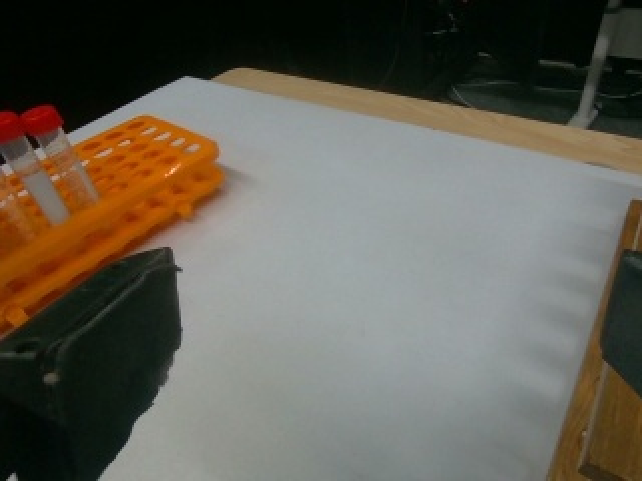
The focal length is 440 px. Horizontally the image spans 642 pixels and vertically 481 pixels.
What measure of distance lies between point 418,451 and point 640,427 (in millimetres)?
109

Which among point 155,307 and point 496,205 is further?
point 496,205

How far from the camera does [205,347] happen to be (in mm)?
275

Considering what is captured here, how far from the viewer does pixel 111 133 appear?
41.6cm

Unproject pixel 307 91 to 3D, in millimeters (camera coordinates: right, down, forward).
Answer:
(-17, -204, 595)

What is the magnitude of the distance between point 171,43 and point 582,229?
1223 millimetres

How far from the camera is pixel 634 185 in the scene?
331 millimetres

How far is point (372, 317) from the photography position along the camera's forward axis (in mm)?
273

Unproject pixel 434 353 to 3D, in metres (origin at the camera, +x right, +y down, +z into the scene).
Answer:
(0.066, 0.065, 0.247)

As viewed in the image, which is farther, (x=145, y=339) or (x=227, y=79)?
(x=227, y=79)

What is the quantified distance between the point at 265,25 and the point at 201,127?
121.9 centimetres

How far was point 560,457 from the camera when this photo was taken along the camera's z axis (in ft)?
0.605

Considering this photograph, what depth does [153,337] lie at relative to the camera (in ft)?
0.259

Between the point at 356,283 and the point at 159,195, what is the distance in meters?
0.185

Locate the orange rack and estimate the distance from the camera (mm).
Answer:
[101, 201], 327 mm

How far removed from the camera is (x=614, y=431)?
12.3 cm

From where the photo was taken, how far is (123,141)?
40.5 centimetres

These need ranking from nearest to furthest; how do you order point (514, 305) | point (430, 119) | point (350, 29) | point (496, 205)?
1. point (514, 305)
2. point (496, 205)
3. point (430, 119)
4. point (350, 29)
